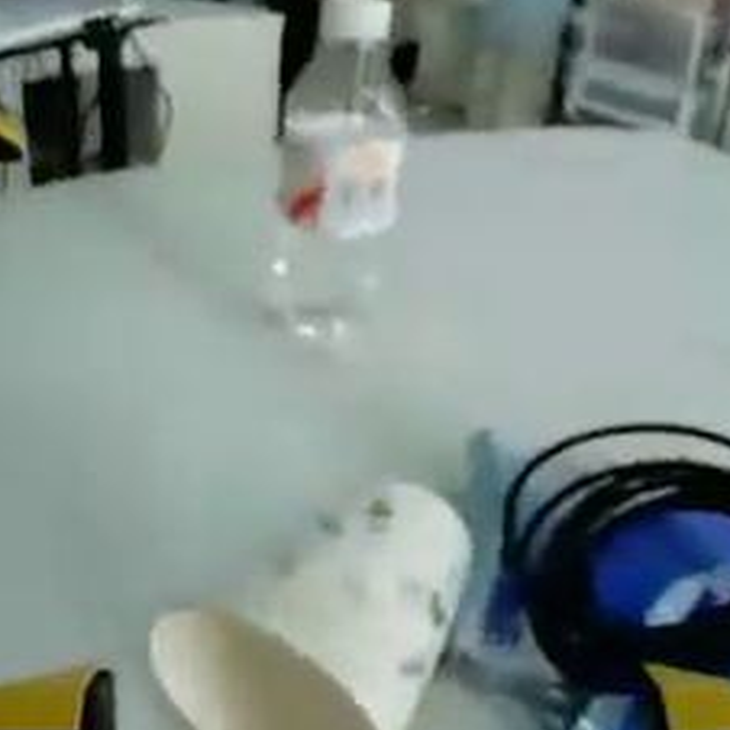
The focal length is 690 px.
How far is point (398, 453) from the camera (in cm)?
29.3
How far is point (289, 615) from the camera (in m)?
0.14
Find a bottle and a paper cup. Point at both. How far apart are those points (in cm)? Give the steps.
Bottle: pixel (344, 111), depth ≈ 29.7 cm
Paper cup: pixel (302, 676), depth ≈ 14.6 cm
Gap in the image plane ≈ 19.1 cm
Depth gap = 29.7 - 14.6 = 15.1 cm
Distance = √(gap in the image plane² + depth gap²) = √(19.1² + 15.1²) = 24.3 cm
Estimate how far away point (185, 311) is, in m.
0.37
